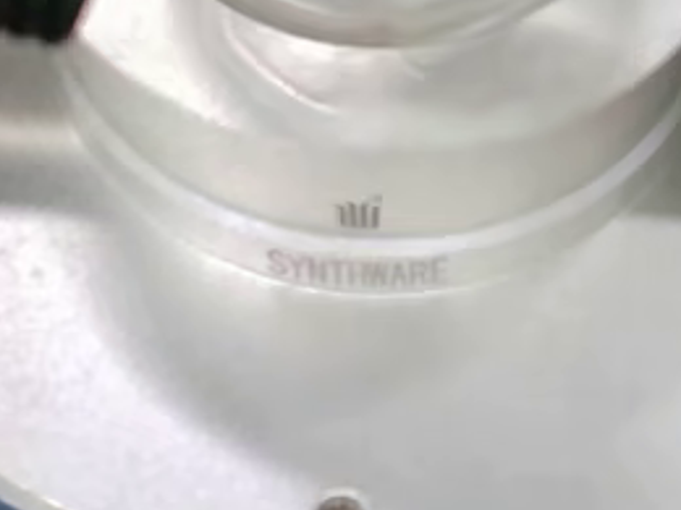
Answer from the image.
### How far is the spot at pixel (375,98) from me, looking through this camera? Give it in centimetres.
Approximately 15.7 cm.

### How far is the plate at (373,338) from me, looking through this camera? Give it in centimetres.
Approximately 17.2 cm.

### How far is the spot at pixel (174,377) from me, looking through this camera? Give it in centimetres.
Approximately 17.0 cm.

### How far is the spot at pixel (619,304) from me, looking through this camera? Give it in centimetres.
Approximately 17.4 cm.

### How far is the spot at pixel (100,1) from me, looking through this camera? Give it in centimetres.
Approximately 16.2 cm.

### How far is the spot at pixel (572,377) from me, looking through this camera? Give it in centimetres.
Approximately 17.0 cm.

